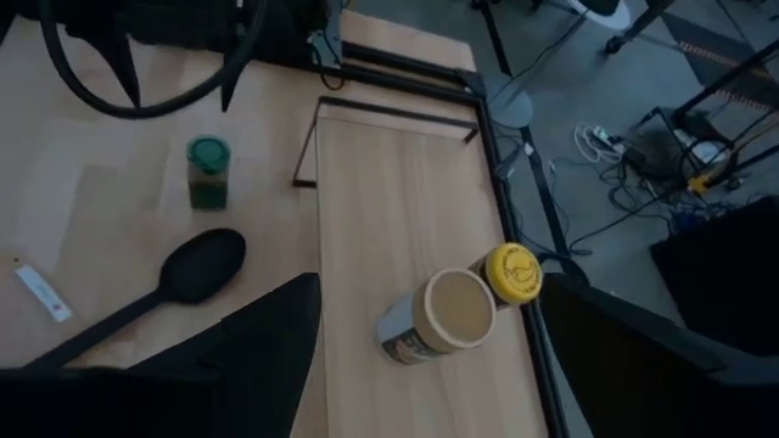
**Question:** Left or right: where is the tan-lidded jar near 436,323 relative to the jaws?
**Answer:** Right.

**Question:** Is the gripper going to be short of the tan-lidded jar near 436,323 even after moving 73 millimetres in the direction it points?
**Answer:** Yes.

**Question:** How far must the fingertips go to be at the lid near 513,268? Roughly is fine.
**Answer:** 232 millimetres.

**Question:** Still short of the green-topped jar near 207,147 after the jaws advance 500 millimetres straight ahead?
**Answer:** No.

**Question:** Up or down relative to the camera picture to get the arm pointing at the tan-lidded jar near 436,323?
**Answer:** Down.

